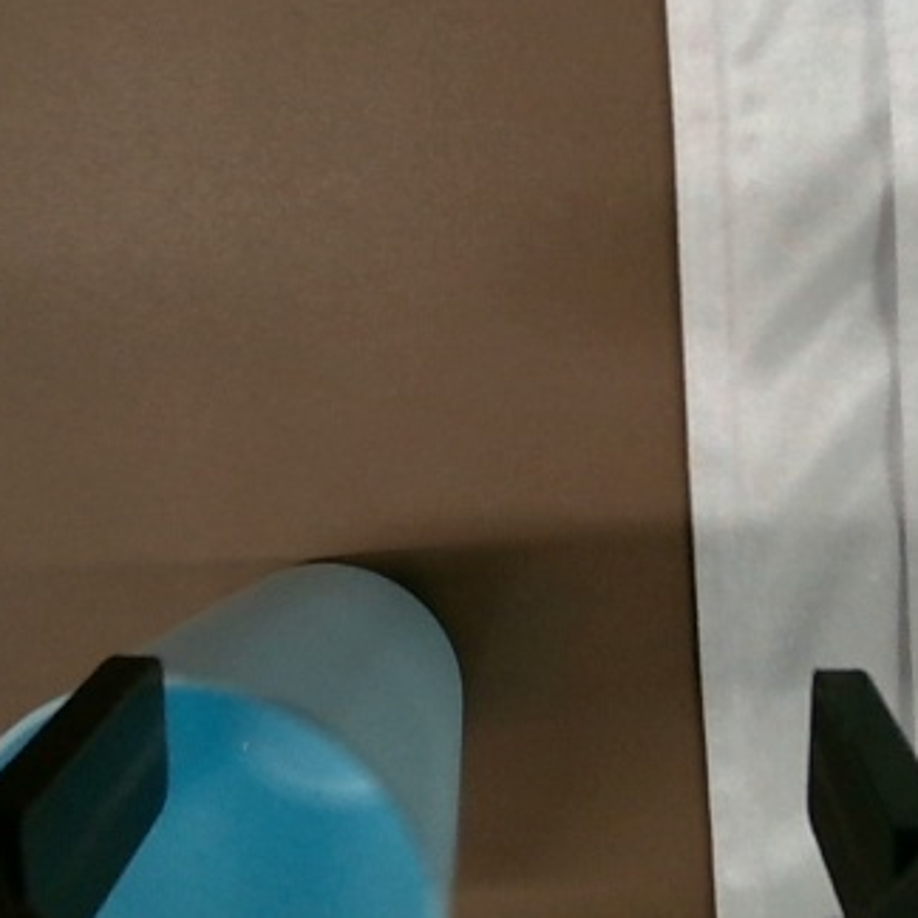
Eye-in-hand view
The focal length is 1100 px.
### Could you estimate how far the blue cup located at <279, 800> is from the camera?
around 8.8 inches

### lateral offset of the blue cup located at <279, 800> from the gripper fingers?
1.8 inches to the left

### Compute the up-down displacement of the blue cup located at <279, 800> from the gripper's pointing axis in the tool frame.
1.8 inches down

